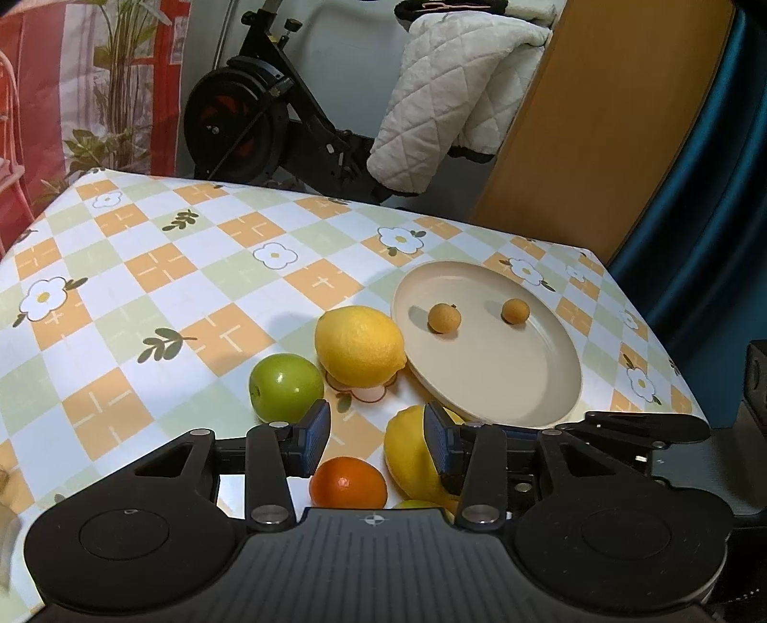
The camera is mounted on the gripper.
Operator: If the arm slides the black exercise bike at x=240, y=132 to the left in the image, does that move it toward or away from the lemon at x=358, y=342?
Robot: away from
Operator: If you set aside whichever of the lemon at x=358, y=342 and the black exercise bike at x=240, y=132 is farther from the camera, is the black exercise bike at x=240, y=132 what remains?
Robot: no
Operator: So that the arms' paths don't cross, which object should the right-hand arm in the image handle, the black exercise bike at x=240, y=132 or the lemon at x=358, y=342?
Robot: the lemon
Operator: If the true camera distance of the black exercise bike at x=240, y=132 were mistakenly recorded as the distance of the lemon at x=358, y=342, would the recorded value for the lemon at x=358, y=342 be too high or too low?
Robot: too high
